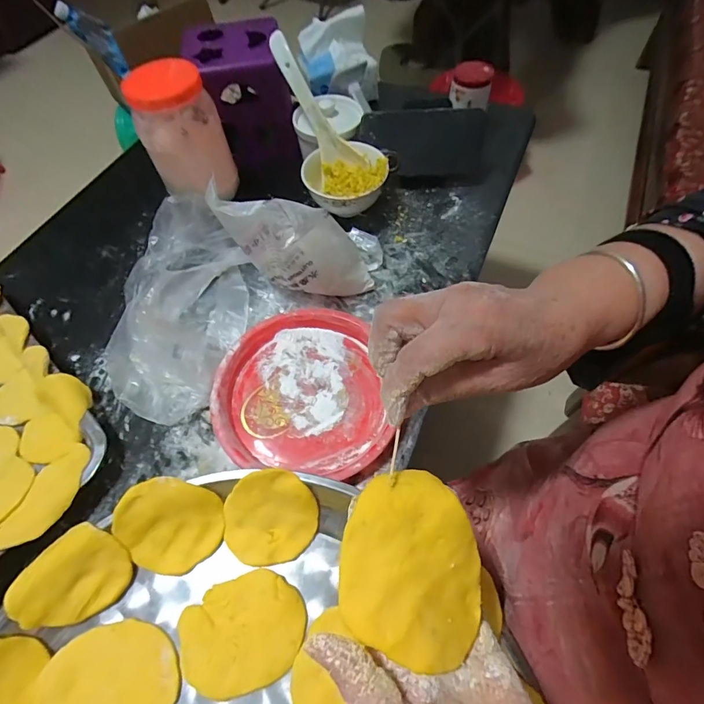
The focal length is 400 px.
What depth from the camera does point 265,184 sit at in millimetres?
662

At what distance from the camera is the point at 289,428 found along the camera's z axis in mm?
409

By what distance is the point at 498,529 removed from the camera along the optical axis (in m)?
0.363

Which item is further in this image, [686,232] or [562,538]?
[562,538]

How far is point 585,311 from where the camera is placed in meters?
0.219

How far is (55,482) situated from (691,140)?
1178 millimetres

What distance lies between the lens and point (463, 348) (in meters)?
0.197

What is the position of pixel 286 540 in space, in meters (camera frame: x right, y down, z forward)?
(-0.058, 0.167, 0.356)

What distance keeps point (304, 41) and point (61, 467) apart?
2.383 feet

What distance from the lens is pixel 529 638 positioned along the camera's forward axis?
0.960ft

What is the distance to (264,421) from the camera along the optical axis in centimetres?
41.3

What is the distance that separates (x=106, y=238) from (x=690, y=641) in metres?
0.713

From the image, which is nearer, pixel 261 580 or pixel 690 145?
pixel 261 580

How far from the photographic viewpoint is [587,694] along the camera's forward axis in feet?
0.779

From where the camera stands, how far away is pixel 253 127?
58.9 centimetres

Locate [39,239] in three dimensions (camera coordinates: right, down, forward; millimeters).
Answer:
(-449, -162, 576)

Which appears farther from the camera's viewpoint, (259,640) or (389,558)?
(259,640)

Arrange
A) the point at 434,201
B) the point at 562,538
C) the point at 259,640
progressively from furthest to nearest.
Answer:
the point at 434,201, the point at 259,640, the point at 562,538

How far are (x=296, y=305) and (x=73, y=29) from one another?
1113 mm

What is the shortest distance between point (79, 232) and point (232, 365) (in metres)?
0.379

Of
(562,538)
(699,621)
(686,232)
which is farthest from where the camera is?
(562,538)

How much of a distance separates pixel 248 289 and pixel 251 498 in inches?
10.23

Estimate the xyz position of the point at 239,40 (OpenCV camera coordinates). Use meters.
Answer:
(-0.160, -0.446, 0.575)
